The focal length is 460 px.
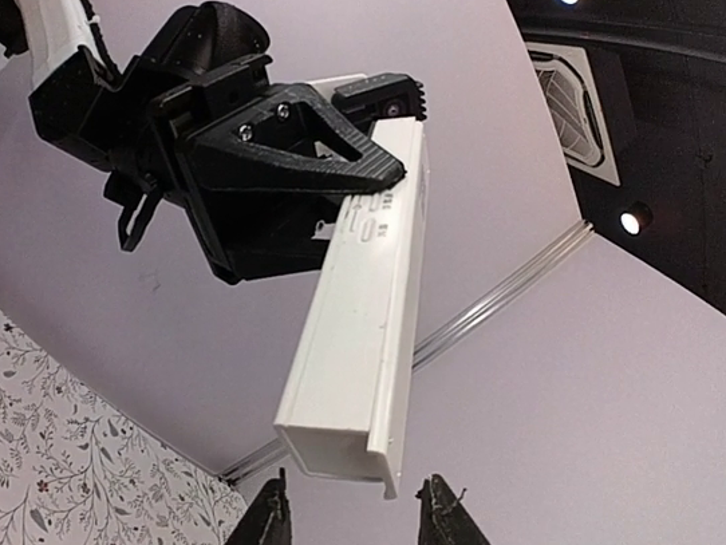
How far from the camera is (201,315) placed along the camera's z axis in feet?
2.369

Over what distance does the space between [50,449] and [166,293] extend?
306mm

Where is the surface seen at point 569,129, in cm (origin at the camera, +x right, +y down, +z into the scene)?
(142.5, -97.1, 281.0)

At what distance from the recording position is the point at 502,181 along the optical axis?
0.800 metres

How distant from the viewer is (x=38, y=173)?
523mm

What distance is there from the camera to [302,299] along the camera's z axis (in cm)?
77.3

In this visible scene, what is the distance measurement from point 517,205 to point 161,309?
669 millimetres

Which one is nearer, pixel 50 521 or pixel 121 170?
pixel 121 170

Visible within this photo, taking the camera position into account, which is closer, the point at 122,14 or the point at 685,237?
the point at 122,14

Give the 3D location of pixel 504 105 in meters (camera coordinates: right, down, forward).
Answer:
(0.245, -0.287, 0.727)

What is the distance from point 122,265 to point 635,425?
83.1 cm

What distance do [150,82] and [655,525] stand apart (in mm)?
754

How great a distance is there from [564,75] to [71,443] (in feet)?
9.748

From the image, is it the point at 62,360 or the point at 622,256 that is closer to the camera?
the point at 62,360

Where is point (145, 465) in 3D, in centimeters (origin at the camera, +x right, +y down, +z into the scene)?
(-35.9, 32.4, 65.5)

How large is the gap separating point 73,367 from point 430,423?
0.651 metres

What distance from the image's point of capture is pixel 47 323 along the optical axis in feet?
2.032

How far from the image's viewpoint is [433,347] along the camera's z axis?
910 mm

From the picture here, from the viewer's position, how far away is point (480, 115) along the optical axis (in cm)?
72.1

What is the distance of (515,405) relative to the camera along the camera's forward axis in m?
0.743

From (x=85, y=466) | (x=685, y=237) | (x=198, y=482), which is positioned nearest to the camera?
(x=85, y=466)

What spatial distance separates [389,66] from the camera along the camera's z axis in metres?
0.630

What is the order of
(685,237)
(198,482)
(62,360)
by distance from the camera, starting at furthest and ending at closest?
(685,237) > (198,482) > (62,360)
